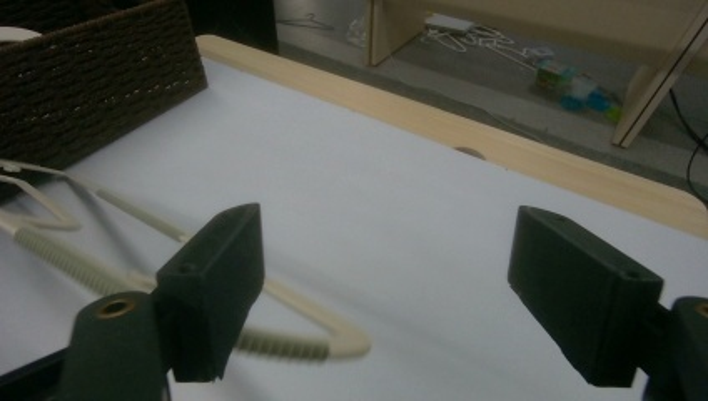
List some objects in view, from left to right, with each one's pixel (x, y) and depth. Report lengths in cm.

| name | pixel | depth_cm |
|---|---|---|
| brown wicker basket | [91, 77] | 37.6 |
| white plastic hanger | [346, 340] | 26.4 |

